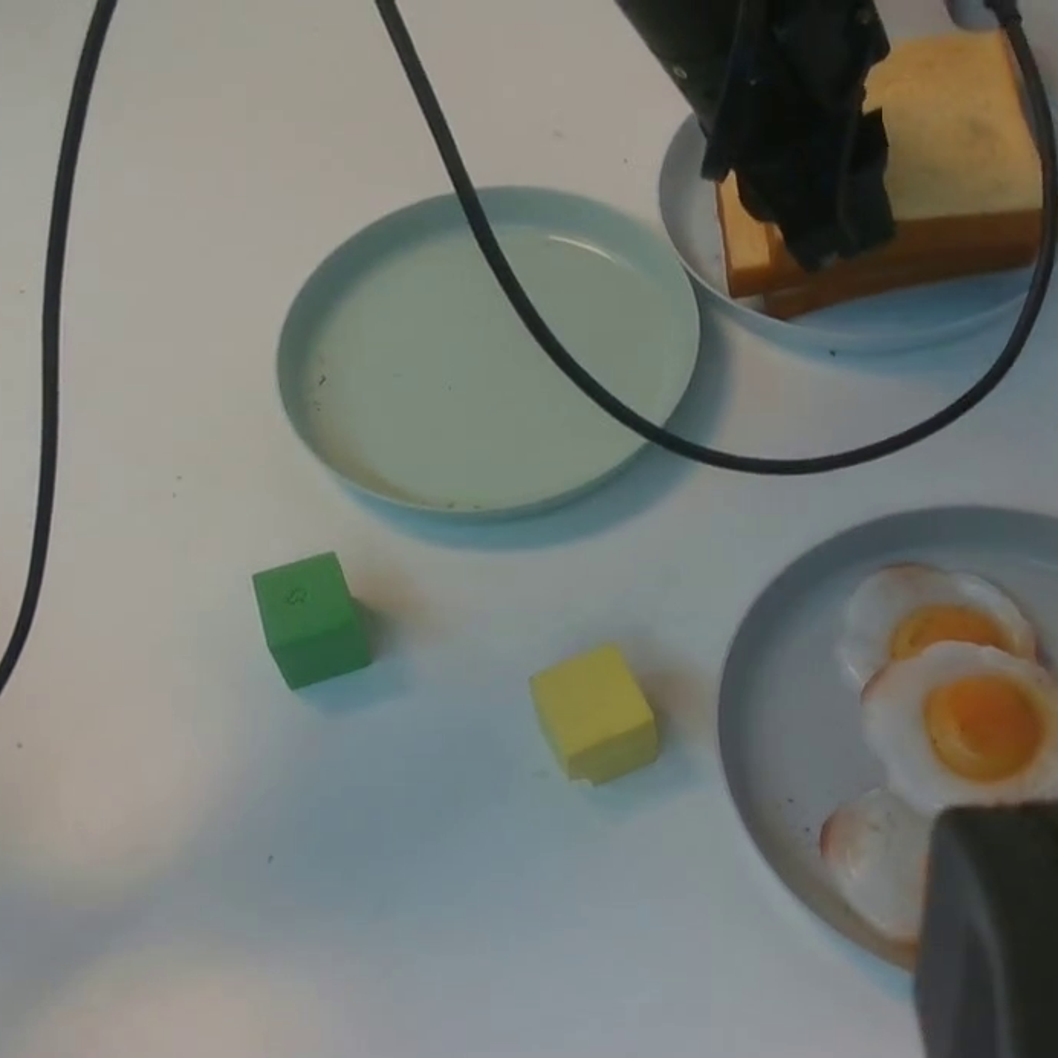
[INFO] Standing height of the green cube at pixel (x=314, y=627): 0.03m
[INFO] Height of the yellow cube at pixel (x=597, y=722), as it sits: 0.04m
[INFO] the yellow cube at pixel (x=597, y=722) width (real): 0.04m
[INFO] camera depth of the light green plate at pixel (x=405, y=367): 0.62m
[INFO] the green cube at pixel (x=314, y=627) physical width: 0.04m
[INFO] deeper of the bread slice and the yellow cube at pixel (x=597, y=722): The bread slice
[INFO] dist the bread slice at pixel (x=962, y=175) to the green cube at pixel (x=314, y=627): 0.33m
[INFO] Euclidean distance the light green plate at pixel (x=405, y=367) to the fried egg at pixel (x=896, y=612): 0.24m
